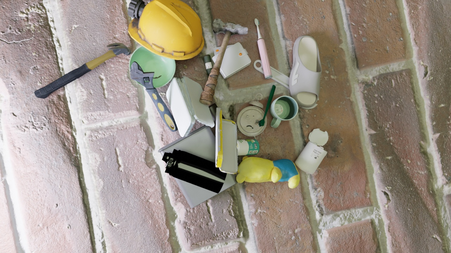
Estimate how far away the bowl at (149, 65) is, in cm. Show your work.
Opposite edges: (129, 59), (173, 77)
Actual size across the view ≈ 15.9 cm
Size in the image = √((173 − 129)² + (77 − 59)²) = 48 px
Focal length ≈ 320 px
Distance from the camera = focal length × actual size ÷ size in the image = 320 × 15.9 ÷ 48 = 106.0 cm
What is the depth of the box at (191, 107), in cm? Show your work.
Opposite edges: (171, 80), (190, 131)
Actual size across the view ≈ 18.3 cm
Size in the image = √((190 − 171)² + (131 − 80)²) = 54 px
Distance from the camera = focal length × actual size ÷ size in the image = 320 × 18.3 ÷ 54 = 108.4 cm
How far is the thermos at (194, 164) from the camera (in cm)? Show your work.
Opposite edges: (162, 157), (224, 180)
Actual size across the view ≈ 20.4 cm
Size in the image = √((224 − 162)² + (180 − 157)²) = 66 px
Distance from the camera = focal length × actual size ÷ size in the image = 320 × 20.4 ÷ 66 = 98.9 cm
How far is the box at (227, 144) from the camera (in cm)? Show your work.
Opposite edges: (220, 108), (220, 171)
Actual size across the view ≈ 19.9 cm
Size in the image = 171 − 108 = 63 px
Distance from the camera = focal length × actual size ÷ size in the image = 320 × 19.9 ÷ 63 = 101.1 cm
